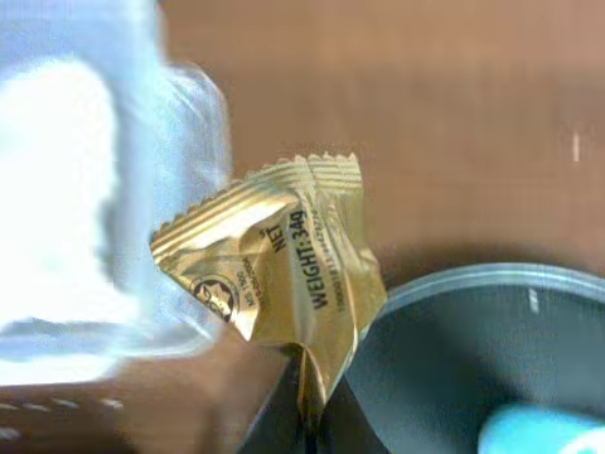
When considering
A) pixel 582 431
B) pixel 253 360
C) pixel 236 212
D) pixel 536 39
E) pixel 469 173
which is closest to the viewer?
pixel 236 212

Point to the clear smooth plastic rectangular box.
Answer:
(25, 227)

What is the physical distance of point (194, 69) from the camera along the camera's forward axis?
307mm

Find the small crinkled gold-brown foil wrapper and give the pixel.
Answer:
(277, 246)

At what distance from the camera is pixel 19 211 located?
0.26m

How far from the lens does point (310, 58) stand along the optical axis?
0.31 m

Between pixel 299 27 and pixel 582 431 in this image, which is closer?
pixel 582 431

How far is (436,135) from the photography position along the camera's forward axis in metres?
0.30

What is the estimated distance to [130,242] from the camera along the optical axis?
26.9 cm

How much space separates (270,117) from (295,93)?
1.04 inches

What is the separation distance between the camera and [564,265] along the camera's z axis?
27.6 cm

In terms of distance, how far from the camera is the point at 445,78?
30.5cm

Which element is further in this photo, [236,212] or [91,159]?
[91,159]

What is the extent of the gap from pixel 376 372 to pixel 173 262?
0.653 feet

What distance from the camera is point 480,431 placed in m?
0.25

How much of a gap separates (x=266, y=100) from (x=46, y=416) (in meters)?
0.26

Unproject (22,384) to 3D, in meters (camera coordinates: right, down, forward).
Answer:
(-0.178, 0.100, 0.265)

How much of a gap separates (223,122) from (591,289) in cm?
28.2

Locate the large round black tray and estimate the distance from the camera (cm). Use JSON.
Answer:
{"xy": [517, 341], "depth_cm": 26.3}

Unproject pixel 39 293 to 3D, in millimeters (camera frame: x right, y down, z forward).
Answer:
(-162, 41, 257)
